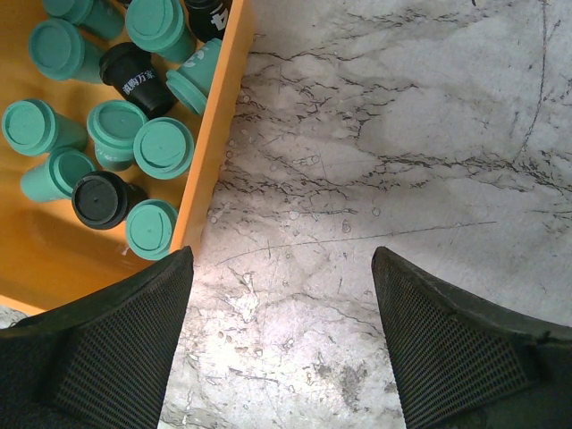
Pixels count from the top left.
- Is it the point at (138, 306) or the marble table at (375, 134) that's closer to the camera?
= point at (138, 306)
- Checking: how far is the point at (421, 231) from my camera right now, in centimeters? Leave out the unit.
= 23.0
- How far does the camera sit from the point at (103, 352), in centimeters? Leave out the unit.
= 7.8
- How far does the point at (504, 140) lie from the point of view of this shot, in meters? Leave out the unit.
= 0.222
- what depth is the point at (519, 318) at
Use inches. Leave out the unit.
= 3.0
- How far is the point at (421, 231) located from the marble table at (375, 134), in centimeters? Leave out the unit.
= 7.0
